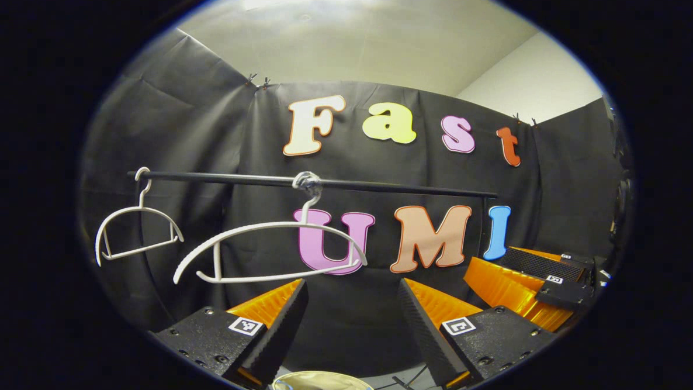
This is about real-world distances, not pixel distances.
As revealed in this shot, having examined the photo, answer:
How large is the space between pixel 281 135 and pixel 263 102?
14.0 centimetres

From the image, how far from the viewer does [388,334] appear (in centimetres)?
37.0

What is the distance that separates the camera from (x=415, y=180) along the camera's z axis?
1.253 ft

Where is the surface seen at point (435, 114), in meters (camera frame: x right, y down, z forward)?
(0.223, -0.235, 0.396)

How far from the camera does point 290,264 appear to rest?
1.269ft

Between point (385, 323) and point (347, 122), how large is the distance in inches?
22.78

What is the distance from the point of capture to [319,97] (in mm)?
403

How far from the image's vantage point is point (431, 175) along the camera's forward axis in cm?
38.3

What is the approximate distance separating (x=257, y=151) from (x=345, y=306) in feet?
1.487

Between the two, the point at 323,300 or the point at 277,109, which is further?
the point at 277,109

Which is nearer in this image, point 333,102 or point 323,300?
point 323,300

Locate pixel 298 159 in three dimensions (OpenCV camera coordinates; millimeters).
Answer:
(-106, -87, 393)

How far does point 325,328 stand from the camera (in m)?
0.351

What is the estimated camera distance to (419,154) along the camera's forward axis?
39.0 cm

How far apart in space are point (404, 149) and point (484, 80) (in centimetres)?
114.1

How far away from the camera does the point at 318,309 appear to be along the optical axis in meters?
0.355

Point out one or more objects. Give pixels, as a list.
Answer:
- black rail [389,186]
- smaller hanger [138,228]
- pale round hamper [284,383]
- larger hanger [269,247]
